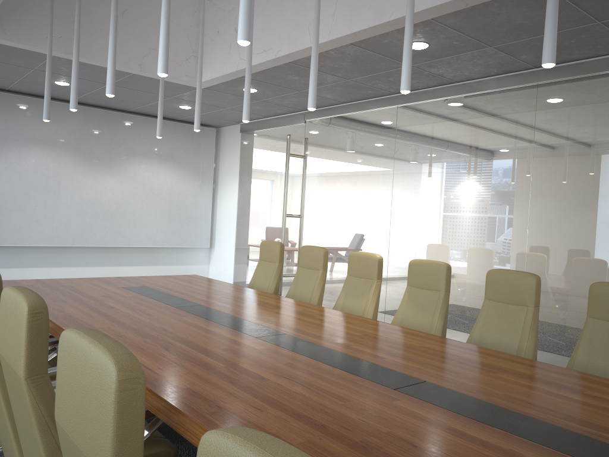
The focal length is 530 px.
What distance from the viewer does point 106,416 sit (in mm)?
1135

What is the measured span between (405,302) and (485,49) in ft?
8.72

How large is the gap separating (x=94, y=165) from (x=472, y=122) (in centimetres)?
654

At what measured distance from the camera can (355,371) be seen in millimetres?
2905

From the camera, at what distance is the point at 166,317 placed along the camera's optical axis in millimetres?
4061

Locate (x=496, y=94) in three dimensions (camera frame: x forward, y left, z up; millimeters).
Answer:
(6200, -2255, 1569)

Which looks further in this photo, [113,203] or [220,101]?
[113,203]

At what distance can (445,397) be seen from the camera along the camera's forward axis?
8.40 feet

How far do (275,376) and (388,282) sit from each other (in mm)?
4831

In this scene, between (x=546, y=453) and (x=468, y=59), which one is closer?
(x=546, y=453)

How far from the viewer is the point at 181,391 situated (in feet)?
7.95

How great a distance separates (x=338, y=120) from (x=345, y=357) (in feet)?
18.6

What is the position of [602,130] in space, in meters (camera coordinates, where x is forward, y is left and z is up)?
(5.29, -2.99, 0.99)

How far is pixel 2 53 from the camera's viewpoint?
641cm

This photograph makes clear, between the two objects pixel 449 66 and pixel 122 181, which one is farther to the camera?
pixel 122 181

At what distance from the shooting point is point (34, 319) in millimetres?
1749

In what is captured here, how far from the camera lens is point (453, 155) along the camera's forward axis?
6.63 meters

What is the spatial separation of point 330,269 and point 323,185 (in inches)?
53.6

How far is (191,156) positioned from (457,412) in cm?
909

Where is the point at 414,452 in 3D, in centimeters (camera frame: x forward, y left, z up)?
(192, -40, -82)

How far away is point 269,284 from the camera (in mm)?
6410

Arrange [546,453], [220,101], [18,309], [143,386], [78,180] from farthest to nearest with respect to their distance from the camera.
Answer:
1. [78,180]
2. [220,101]
3. [546,453]
4. [18,309]
5. [143,386]

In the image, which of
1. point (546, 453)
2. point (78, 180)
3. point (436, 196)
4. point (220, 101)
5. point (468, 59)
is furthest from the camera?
point (78, 180)
